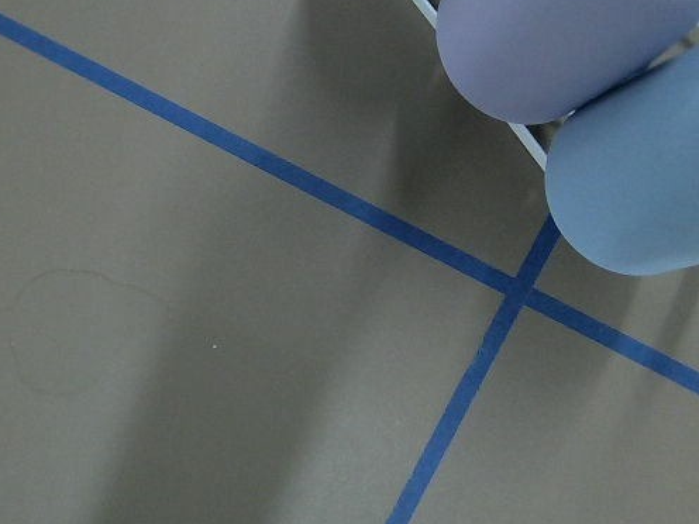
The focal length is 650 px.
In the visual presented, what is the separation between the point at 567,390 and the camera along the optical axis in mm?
329

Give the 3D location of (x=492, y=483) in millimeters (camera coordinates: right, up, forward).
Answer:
(72, -112, 330)

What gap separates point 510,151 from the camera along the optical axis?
33.1 cm

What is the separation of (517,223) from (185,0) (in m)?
0.207

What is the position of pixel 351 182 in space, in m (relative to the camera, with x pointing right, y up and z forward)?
(0.001, 0.041, 0.333)

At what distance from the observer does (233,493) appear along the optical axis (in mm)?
333

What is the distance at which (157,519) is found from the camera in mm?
334

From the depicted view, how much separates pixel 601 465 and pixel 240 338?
193 mm

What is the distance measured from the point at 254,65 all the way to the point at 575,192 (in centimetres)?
17.7

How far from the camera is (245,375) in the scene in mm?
333

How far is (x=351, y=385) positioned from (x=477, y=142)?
0.139 m

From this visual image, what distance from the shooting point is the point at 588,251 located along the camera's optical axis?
262 mm

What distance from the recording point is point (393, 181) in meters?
0.333

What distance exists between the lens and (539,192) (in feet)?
1.085

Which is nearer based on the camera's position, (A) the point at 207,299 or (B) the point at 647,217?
(B) the point at 647,217

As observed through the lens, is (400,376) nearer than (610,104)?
No

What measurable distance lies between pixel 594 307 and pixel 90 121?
0.904 ft

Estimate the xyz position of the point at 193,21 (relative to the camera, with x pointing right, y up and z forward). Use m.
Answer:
(-0.081, 0.125, 0.336)

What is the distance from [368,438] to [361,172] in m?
0.136

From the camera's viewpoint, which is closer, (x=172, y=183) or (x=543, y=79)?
(x=543, y=79)

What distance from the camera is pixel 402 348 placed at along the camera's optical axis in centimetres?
33.2
